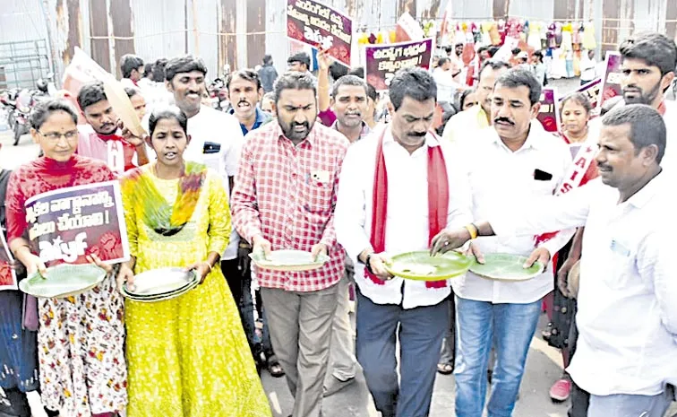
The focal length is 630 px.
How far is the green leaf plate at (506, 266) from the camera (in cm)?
306.1
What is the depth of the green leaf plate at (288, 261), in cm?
307.4
